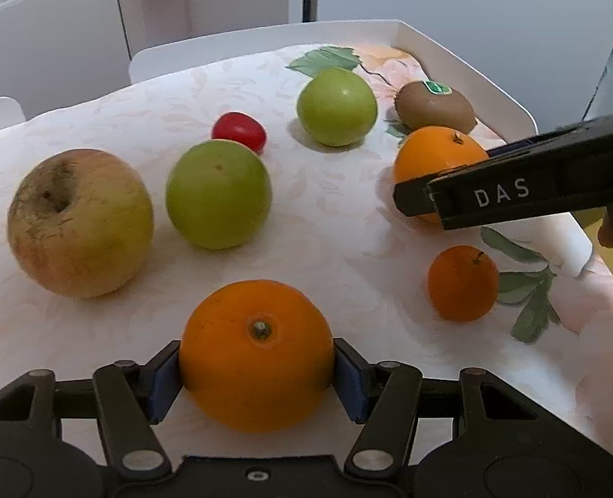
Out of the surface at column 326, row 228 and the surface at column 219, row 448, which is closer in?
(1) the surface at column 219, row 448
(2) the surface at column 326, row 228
1
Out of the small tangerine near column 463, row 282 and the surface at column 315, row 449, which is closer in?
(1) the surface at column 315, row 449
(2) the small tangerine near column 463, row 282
1
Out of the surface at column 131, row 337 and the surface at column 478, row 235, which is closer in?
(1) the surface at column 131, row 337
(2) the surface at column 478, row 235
1
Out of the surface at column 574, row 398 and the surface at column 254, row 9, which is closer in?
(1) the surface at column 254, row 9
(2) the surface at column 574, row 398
2
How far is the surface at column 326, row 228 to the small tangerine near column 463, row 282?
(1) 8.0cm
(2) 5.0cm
1
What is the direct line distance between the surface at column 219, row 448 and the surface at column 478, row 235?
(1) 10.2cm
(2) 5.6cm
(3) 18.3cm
3
